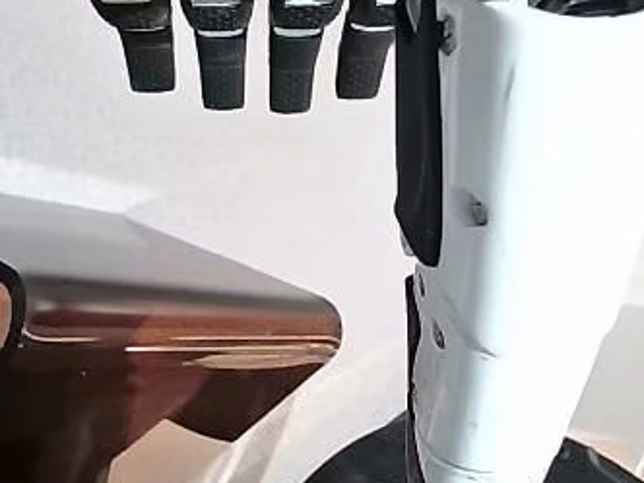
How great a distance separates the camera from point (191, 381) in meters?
0.443

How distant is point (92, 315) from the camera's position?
13.46 inches

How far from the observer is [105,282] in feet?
1.177

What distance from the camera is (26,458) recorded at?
0.398 metres

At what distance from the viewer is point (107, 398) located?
397 millimetres

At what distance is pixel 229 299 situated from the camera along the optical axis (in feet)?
1.433

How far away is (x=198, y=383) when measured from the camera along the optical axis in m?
0.452

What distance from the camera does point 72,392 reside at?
14.64 inches
